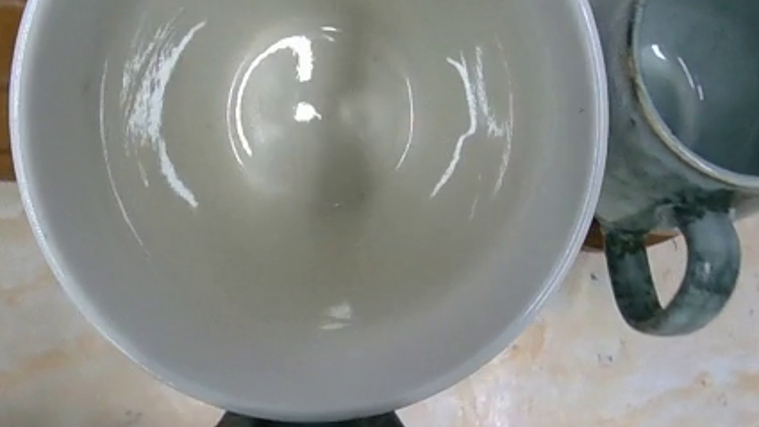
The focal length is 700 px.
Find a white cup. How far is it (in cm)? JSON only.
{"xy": [309, 125], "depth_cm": 13.9}
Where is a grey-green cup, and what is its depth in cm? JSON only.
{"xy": [738, 54], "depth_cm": 25.8}
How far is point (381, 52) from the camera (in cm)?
13.3
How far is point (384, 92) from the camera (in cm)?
13.6
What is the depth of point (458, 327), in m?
0.112
